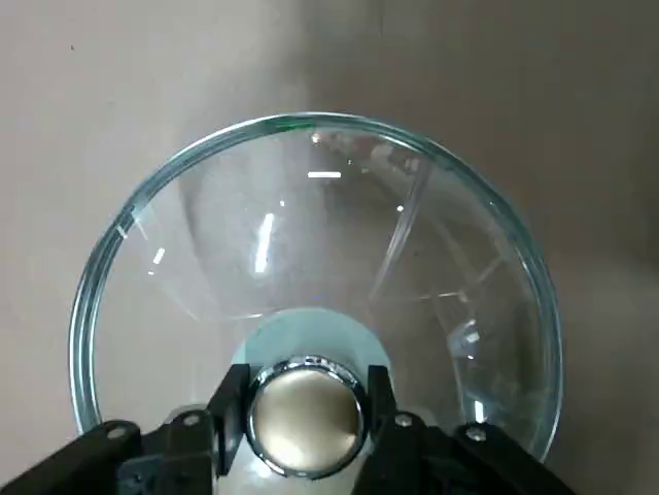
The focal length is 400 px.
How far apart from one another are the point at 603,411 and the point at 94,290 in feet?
1.26

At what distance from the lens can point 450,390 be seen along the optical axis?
274mm

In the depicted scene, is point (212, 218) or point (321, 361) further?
point (212, 218)

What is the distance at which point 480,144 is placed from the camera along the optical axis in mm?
247

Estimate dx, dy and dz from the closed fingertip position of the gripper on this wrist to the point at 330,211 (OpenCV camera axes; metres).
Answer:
(0.007, -0.076, 0.092)

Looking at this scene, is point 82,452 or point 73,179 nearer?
point 82,452

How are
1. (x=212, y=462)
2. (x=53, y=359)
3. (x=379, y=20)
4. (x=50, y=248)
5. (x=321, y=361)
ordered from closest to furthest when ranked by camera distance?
(x=212, y=462), (x=321, y=361), (x=379, y=20), (x=50, y=248), (x=53, y=359)

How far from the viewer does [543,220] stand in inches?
10.46

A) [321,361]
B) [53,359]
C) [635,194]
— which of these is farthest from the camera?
[53,359]

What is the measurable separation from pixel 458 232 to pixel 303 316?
12.6 centimetres

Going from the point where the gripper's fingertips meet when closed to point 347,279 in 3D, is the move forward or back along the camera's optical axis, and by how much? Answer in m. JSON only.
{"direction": "forward", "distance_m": 0.110}

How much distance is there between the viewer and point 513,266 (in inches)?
7.45

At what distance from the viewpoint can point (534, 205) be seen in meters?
0.26

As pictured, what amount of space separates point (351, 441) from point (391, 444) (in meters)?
0.04

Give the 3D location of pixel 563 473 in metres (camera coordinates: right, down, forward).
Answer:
(0.211, 0.200, 0.359)

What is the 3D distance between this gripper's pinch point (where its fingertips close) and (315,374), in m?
0.03

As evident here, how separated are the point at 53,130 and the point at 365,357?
0.815 feet

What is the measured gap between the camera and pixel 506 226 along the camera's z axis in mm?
185

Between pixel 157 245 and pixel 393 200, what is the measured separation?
152 mm

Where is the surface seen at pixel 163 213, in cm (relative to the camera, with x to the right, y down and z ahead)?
(-10.0, -2.3, 23.8)

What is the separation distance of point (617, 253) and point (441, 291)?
0.13m

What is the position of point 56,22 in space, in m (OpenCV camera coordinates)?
(-0.158, -0.133, 0.228)

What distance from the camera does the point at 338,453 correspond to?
0.414 ft

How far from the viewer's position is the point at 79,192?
0.884 ft

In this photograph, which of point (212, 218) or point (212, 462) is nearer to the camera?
point (212, 462)

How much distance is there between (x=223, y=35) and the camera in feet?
0.75

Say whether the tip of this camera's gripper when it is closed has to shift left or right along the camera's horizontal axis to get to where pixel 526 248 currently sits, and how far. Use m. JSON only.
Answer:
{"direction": "right", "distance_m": 0.099}
